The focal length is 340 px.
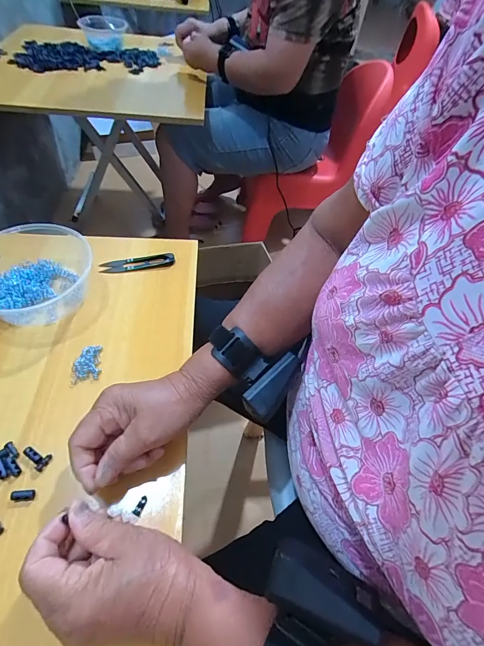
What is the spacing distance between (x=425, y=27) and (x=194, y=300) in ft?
6.852

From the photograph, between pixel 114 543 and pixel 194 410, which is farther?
pixel 194 410

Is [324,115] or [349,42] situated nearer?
[349,42]

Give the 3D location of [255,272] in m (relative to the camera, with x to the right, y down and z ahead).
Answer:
(0.040, -0.150, 1.009)

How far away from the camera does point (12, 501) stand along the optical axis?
11.93 inches

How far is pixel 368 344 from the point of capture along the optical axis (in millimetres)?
222

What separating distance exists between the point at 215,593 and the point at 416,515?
0.483 ft

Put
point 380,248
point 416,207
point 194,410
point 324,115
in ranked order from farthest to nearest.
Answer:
point 324,115 > point 194,410 > point 380,248 > point 416,207

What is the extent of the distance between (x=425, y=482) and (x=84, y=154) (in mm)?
1760

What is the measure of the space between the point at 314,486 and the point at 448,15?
2274mm

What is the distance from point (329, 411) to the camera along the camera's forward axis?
266 mm

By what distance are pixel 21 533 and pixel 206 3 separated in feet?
6.826

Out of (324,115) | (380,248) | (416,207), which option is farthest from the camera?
(324,115)

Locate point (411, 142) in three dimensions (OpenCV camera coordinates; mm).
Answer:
(110, -117, 221)

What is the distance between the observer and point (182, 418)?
30.4cm

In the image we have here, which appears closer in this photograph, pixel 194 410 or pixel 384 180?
pixel 384 180

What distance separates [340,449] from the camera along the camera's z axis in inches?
10.00

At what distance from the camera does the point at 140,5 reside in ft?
4.510

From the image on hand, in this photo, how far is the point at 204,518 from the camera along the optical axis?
0.724 meters

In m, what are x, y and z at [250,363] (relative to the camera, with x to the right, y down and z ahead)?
(0.008, 0.039, 0.330)

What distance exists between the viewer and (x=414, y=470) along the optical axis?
0.631 feet

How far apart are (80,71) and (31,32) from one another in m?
0.277

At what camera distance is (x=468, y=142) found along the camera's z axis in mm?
175
